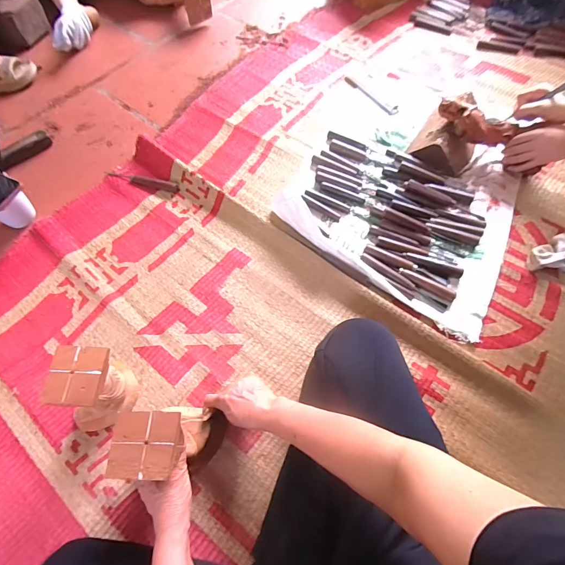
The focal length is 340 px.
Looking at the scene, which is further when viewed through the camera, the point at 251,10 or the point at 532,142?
the point at 251,10

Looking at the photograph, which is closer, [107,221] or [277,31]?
[107,221]

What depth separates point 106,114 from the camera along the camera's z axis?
91.1cm

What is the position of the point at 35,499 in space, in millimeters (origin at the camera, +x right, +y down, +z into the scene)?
(-381, 335, 504)

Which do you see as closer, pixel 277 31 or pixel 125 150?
pixel 125 150

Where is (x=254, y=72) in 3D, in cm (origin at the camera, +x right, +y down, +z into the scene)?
(-8.1, -59.3, 99.2)

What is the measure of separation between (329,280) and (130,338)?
396 mm

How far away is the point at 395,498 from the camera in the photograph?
31.1 centimetres

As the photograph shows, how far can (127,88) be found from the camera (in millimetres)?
959

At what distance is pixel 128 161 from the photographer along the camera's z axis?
2.724ft

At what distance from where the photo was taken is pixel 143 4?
1.12 metres

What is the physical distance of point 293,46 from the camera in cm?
104.4

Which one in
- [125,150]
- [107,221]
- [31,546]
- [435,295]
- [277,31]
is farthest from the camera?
[277,31]

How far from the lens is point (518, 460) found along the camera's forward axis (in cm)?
54.2

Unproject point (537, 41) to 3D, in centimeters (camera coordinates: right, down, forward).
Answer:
(71.4, -67.4, 101.3)

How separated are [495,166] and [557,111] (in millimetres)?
139

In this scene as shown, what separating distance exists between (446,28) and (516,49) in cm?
20.2

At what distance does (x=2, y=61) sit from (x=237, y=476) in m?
1.19

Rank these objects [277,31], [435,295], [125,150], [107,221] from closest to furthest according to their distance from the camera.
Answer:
[435,295] < [107,221] < [125,150] < [277,31]

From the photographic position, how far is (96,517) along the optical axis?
0.49 m

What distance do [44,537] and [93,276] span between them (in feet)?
1.45

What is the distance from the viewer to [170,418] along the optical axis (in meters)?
0.41

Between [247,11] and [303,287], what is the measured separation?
0.98 metres
